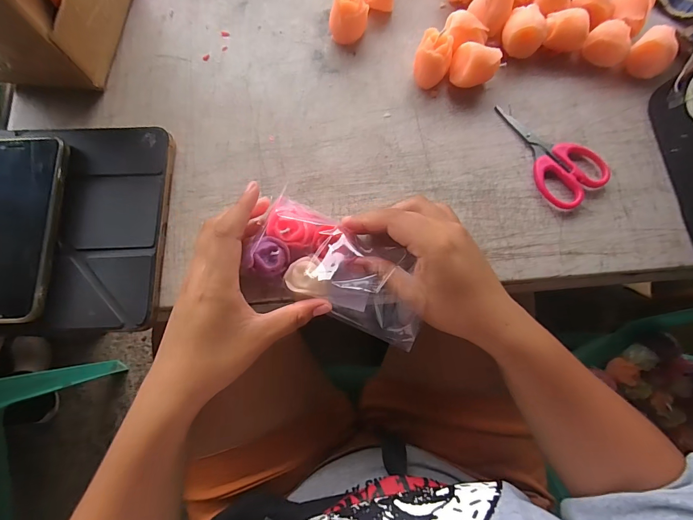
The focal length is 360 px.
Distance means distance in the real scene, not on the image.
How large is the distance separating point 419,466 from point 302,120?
360 millimetres

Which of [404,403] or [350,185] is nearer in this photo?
[350,185]

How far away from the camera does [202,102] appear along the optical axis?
13.60 inches

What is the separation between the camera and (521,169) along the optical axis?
1.060 ft

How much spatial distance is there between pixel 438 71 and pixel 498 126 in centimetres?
7.6

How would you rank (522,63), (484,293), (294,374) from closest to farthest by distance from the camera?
(484,293)
(522,63)
(294,374)

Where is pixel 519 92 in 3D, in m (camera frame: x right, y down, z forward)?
(0.167, -0.161, 0.344)

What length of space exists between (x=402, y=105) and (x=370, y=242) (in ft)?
0.46

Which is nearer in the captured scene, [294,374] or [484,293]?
[484,293]

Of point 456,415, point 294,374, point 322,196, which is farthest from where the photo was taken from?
point 294,374

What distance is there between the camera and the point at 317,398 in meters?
0.44

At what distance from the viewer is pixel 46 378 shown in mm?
725

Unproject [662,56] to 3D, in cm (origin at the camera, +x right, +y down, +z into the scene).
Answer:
(28.3, -18.1, 31.8)

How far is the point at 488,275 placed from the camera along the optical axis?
0.26 meters

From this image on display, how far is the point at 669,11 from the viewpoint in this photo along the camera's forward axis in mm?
362

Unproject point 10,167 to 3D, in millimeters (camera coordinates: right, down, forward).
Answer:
(-283, -78, 300)

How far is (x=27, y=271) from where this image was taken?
0.923 feet

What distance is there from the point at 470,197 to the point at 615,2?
24.5cm

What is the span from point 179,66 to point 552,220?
15.18 inches

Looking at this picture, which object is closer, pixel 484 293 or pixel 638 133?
pixel 484 293

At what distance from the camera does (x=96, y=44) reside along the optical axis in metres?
0.33

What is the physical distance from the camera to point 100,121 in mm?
341

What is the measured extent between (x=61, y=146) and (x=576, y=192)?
448 mm
